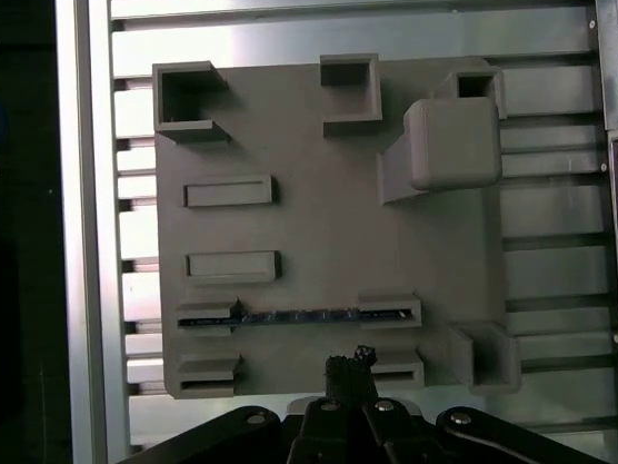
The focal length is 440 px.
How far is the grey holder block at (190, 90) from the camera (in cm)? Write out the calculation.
Actual span: about 4.6 cm
Edges: (189, 63), (192, 142)
Apparent span = sqrt((192 - 189)^2 + (142 - 63)^2) = 79 px
Depth = focal length * actual span / apparent span = 440 * 4.6 / 79 = 25.6 cm
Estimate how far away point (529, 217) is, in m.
0.285
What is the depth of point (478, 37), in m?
0.287
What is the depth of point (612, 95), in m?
0.276
